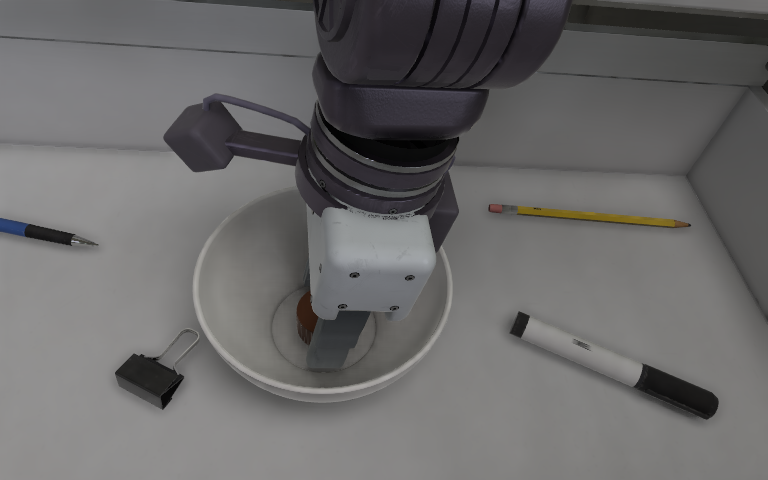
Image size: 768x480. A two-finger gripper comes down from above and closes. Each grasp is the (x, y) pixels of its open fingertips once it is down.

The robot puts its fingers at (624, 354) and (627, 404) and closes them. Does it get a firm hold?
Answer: Yes

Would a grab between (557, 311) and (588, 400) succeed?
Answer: Yes

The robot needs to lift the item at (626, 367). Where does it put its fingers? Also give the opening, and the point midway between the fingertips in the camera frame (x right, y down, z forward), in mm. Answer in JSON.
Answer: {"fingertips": [[600, 390], [611, 347]], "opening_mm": 37, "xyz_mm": [150, 87, 377]}

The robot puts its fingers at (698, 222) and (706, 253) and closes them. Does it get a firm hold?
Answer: No

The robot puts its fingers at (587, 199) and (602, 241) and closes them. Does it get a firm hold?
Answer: Yes

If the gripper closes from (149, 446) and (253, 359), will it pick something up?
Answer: No

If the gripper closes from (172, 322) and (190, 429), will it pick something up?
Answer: No

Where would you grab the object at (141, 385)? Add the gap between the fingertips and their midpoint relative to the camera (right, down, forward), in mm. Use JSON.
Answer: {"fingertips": [[131, 432], [155, 323]], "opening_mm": 72, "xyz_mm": [-147, 83, 342]}

